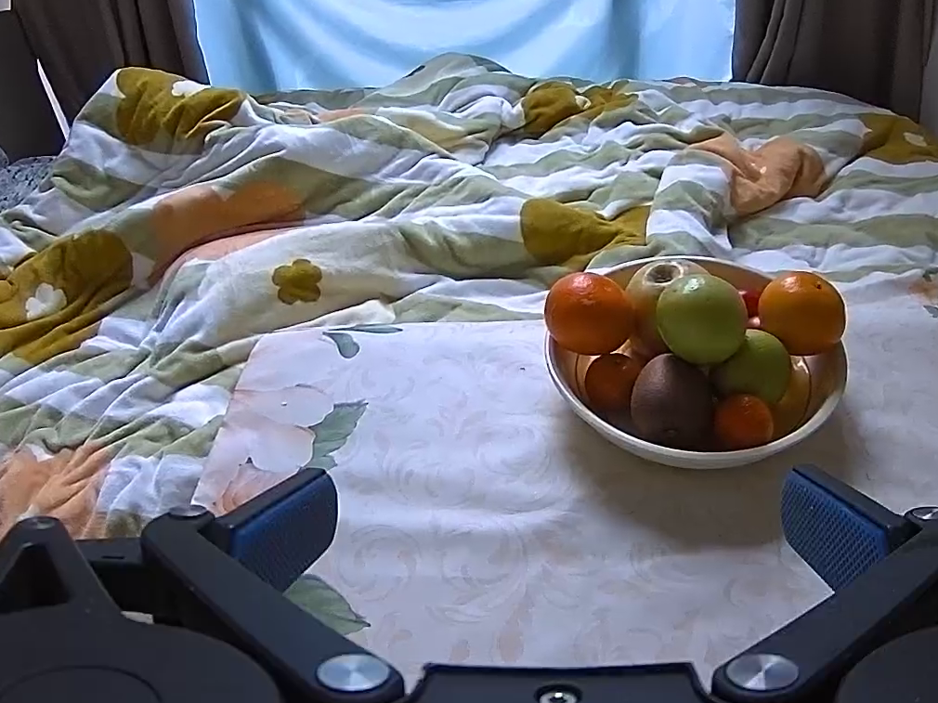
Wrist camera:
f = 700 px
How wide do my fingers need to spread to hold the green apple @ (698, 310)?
About 0.054 meters.
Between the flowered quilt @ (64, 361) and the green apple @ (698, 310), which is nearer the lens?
The green apple.
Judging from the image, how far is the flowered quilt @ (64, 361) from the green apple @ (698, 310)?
About 0.835 meters.
